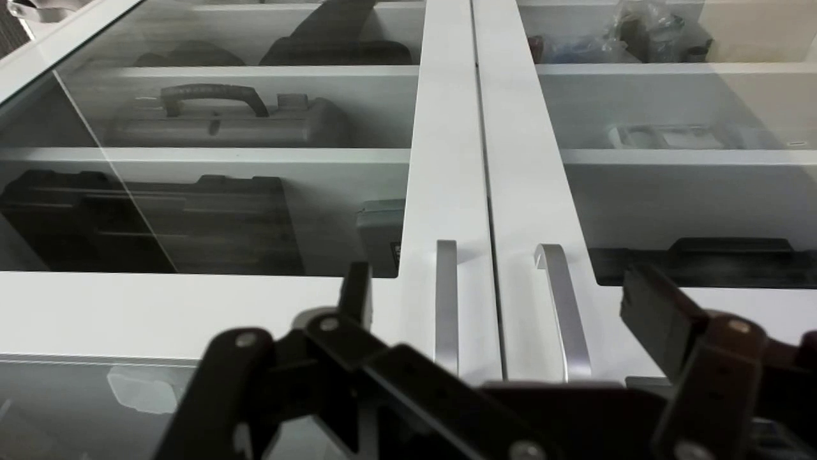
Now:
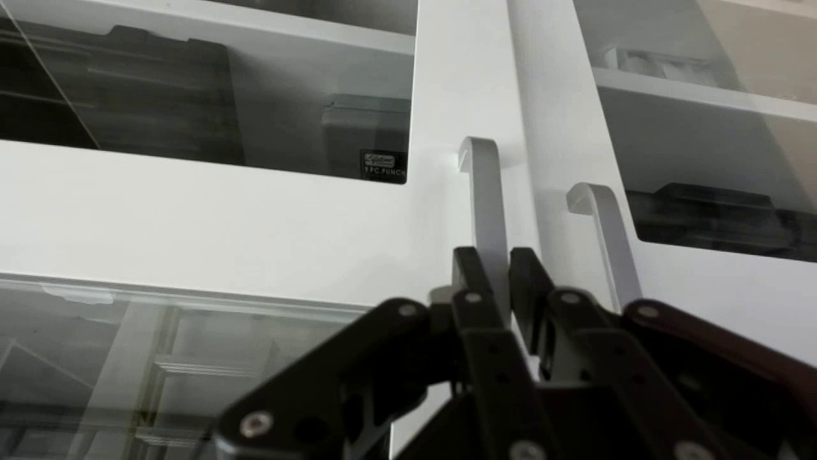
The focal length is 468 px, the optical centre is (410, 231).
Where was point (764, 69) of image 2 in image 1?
[769, 123]
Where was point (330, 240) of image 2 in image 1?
hidden
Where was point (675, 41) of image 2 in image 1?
[671, 113]
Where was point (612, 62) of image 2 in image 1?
[615, 139]
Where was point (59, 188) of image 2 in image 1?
[162, 291]
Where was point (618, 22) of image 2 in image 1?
[612, 106]
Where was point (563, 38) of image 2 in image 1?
[535, 133]
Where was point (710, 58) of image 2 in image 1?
[710, 122]
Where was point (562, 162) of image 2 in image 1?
[531, 231]
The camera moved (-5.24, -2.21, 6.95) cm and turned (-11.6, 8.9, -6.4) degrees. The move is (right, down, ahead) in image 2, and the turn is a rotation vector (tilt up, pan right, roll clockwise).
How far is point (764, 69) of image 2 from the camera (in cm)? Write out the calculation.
Match in image 1: (769, 123)
Lens distortion: small
With the camera's turn undone = (769, 123) rotated by (11.6, -8.9, 6.4) degrees = (695, 70)
Shift in x = 695 - 764 = -69 px
Pixels from centre = 695 - 410 = 285 px
Depth = (focal length * move right - pixels from centre * move ahead) / shift = (468 * (-5.24) - 285 * 6.95) / (-69) = (-2452.32 - 1980.75) / (-69) = -4433.07 / (-69) = 64.2 cm
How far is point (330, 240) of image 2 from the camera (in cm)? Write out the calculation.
Match in image 1: hidden, so can't triangulate
Depth by eye: about 21.7 cm
